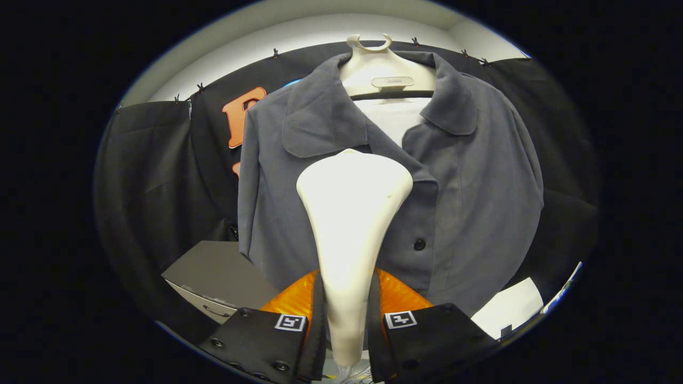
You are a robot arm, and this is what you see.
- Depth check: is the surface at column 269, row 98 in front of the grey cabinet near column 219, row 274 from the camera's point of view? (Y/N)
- Y
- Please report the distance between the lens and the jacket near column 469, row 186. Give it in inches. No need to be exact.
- 7 inches
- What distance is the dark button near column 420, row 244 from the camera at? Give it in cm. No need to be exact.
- 18 centimeters
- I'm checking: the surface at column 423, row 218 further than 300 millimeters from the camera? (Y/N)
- N
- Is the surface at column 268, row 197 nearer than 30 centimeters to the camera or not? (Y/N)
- Y
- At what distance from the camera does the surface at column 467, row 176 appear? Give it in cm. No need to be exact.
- 17 centimeters
